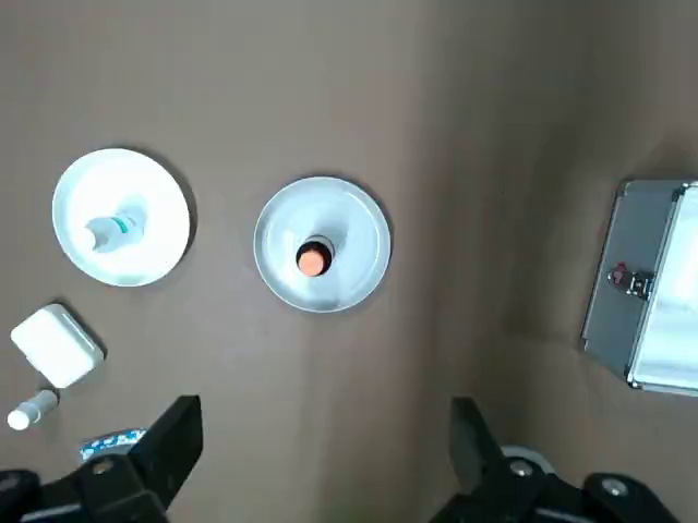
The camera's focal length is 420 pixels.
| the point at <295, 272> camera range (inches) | 23.2 |
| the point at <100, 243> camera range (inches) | 19.6 |
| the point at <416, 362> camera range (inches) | 24.5 |
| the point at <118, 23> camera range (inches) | 21.0 |
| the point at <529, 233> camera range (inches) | 23.1 |
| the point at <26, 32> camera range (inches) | 21.1 |
